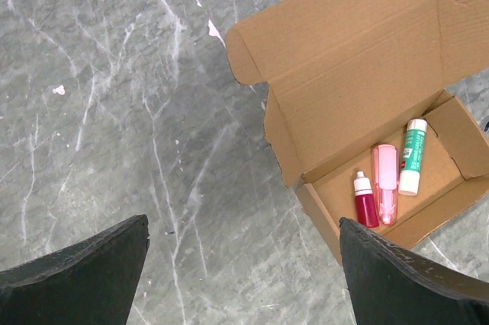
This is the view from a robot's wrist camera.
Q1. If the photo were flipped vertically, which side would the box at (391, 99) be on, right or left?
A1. right

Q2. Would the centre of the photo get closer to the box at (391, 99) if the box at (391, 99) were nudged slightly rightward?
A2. no

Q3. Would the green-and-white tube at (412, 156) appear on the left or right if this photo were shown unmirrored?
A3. right

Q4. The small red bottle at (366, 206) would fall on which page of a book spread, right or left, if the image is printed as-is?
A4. right

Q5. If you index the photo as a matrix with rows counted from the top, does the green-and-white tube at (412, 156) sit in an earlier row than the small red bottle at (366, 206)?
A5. yes

